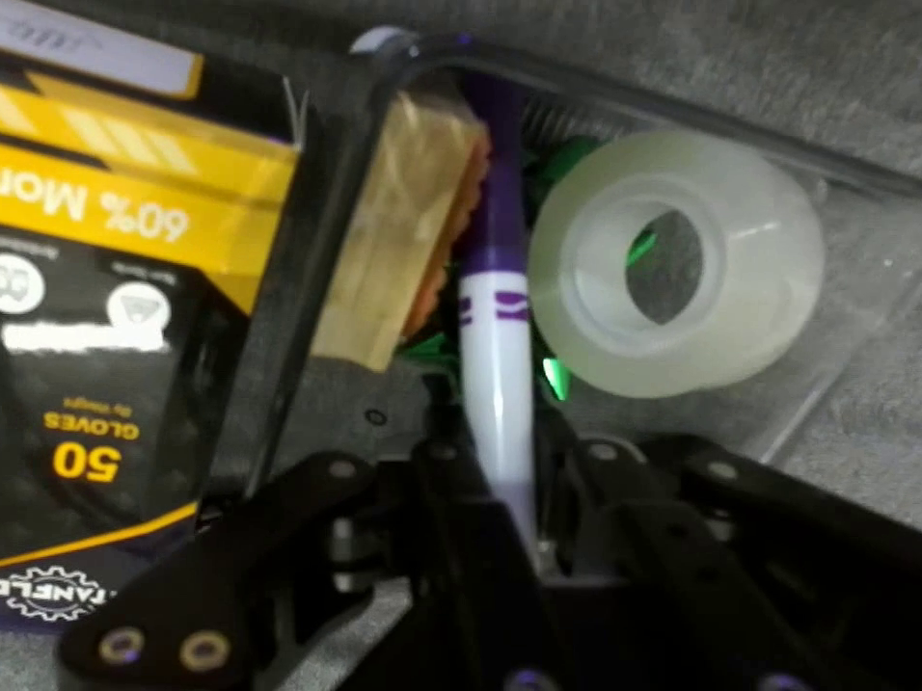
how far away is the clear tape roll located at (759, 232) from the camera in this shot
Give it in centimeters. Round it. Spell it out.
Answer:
thirteen centimetres
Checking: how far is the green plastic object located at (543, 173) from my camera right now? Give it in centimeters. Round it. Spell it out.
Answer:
seventeen centimetres
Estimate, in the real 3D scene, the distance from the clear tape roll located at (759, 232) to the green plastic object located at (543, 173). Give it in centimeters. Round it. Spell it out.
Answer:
five centimetres
